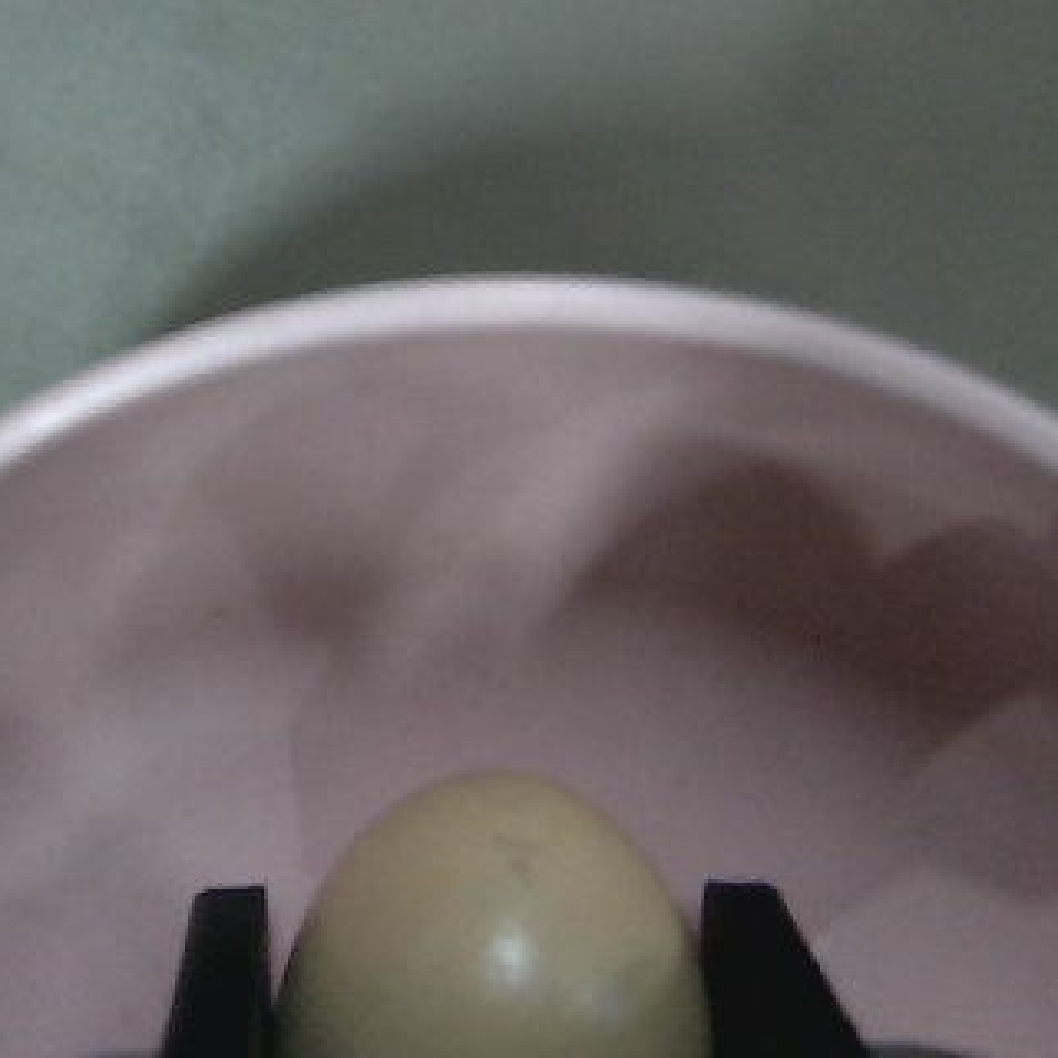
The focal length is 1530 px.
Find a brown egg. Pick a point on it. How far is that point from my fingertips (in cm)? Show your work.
Where the fingertips would meet: at (480, 977), depth ≈ 16.0 cm
Brown egg: at (497, 986), depth ≈ 13.3 cm
Forward = object depth - fingertip depth = 13.3 - 16.0 = -2.7 cm
Right of the fingertips ≈ -0.1 cm
Down from the fingertips ≈ -0.9 cm
Distance = √(forward² + right² + down²) = √((-2.7)² + (-0.1)² + (-0.9)²) = 2.8 cm
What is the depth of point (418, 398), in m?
0.129
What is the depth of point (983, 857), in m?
0.147
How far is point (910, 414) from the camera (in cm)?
9.9
